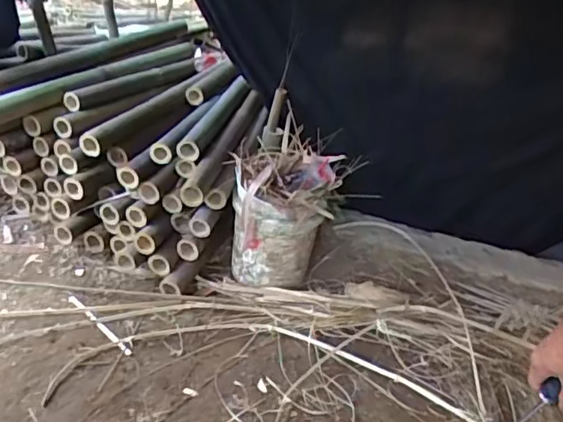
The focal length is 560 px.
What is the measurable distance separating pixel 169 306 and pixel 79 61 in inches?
45.42

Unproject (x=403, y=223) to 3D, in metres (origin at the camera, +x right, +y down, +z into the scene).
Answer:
(0.485, 0.051, 2.210)

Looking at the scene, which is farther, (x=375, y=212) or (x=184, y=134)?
(x=375, y=212)

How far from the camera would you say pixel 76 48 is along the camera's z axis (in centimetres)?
236.1

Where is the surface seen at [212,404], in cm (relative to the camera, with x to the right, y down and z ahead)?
(-17.9, 50.3, 144.6)

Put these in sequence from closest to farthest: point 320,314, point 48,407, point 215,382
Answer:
point 48,407 < point 215,382 < point 320,314

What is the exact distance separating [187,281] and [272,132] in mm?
615

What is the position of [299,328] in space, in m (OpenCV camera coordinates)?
(0.054, 0.356, 1.684)

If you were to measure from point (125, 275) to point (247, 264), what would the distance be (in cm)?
40.2

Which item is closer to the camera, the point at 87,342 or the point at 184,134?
the point at 87,342

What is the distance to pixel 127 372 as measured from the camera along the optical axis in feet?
4.903

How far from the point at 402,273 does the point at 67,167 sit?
1211 mm

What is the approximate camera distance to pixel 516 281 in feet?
6.435

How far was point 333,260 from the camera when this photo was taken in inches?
79.40

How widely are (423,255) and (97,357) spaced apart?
121.7 cm

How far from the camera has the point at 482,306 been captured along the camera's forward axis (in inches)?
72.74

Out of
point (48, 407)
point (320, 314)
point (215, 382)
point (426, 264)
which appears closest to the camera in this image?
point (48, 407)

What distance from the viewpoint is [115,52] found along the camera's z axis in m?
2.286

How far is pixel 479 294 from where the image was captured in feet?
6.222

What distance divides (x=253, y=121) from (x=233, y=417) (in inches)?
44.16

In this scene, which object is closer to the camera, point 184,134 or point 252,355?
point 252,355

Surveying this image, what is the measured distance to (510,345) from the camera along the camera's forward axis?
1679mm

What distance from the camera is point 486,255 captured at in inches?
82.78
